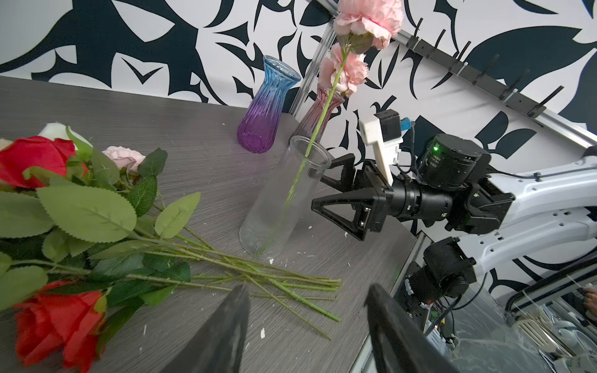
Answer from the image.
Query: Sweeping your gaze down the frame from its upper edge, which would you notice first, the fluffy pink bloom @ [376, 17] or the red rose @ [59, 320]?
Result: The fluffy pink bloom
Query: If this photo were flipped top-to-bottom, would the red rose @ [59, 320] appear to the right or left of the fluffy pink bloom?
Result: Left
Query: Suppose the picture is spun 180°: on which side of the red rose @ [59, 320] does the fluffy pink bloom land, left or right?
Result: Left
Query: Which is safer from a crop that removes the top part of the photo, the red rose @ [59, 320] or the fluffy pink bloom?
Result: The red rose
